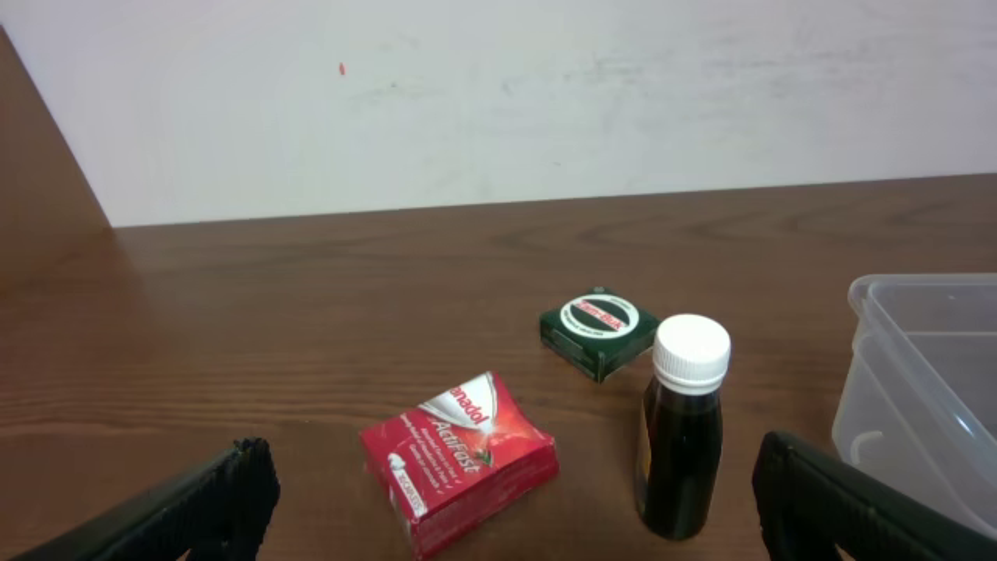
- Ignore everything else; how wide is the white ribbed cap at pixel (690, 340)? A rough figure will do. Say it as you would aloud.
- One inch
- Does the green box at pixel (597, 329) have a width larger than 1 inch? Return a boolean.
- True
